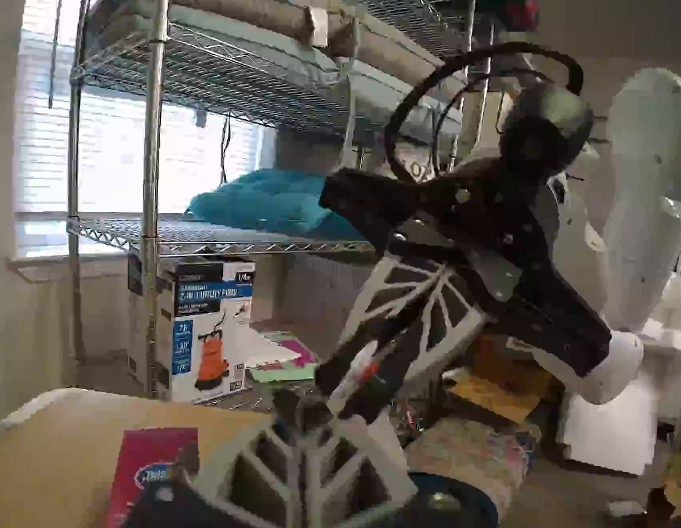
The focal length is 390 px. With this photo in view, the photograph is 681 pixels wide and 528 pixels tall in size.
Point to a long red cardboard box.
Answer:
(148, 473)

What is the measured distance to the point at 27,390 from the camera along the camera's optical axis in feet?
3.028

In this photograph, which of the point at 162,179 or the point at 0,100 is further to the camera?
the point at 162,179

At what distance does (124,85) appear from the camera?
0.942 m

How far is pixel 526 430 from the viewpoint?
1.817 meters

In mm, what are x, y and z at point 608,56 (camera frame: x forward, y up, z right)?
(3694, 2126, 2704)

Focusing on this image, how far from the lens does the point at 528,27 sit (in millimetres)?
1757

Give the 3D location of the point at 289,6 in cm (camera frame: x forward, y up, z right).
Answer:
(85.0, 57.2, -10.6)

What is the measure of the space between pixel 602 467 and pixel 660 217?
2.074 meters

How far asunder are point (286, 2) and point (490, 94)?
123.2cm

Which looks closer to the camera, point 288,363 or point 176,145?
point 288,363

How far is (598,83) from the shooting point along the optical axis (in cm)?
385.8

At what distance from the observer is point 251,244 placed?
2.841ft

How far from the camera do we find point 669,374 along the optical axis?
1.952 metres

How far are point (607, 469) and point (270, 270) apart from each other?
2009 millimetres

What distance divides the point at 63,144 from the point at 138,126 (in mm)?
235

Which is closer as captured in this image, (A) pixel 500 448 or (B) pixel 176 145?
(B) pixel 176 145

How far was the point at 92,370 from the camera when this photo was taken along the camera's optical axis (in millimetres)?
1045
